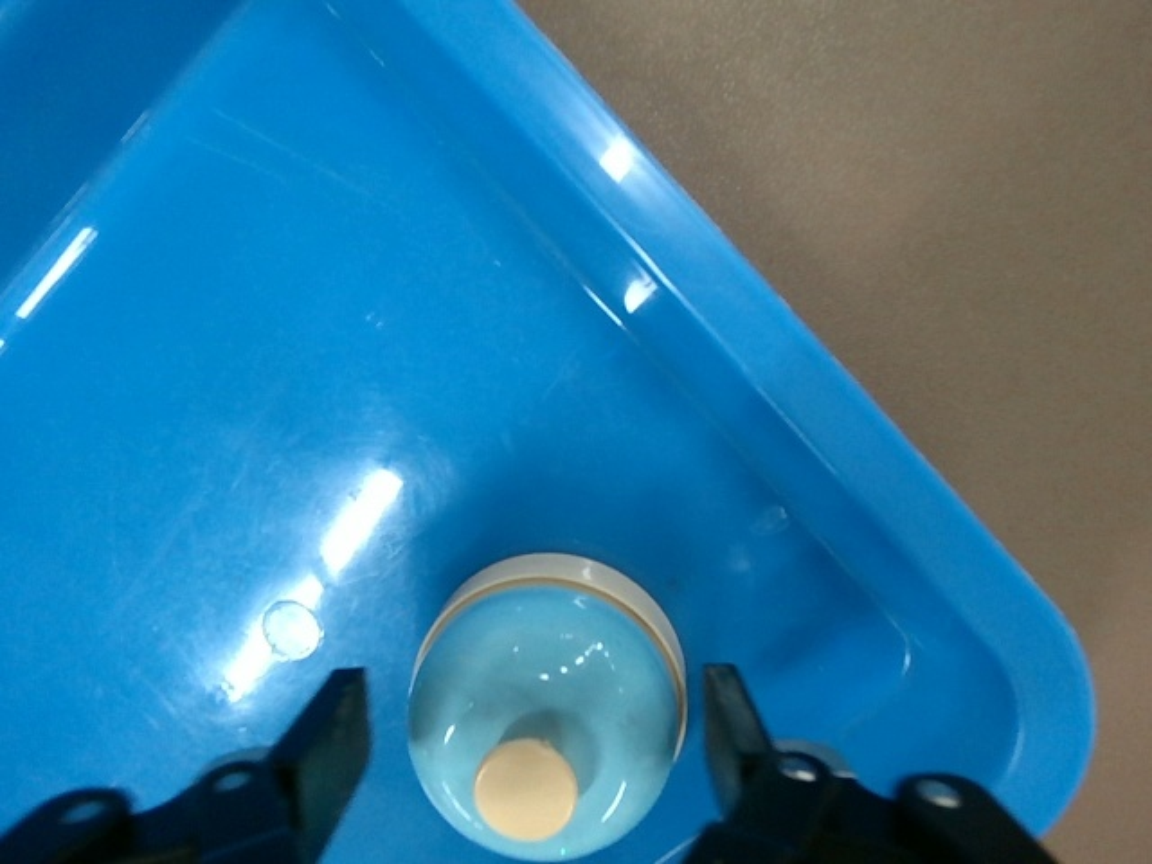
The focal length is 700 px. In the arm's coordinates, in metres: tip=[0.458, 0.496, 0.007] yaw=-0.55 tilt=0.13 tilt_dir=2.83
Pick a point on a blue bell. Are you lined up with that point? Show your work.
Blue bell: pixel (544, 722)
Going straight down, the gripper lands at: (534, 688)
Error right in the image ≈ 0.007 m
Error up in the image ≈ 0.006 m (as if seen from straight overhead; perspective puts the point's pixel below the landing spot)
Image right, in the arm's axes = (cos(yaw), sin(yaw)) = (cos(-0.55), sin(-0.55)) = (0.853, -0.523)
Image up, in the arm's axes = (-sin(yaw), cos(yaw)) = (0.523, 0.853)
Move = error right × image right + error up × image up = 0.007 × (0.853, -0.523) + 0.006 × (0.523, 0.853) = (0.009, 0.001) m
New position = tip + move = (0.458, 0.496) + (0.009, 0.001) = (0.467, 0.497) m
Distance to move = √(0.009² + 0.001²) = 0.009 m
Lined up (within 0.02 m)? 0.009 < 0.02, so yes
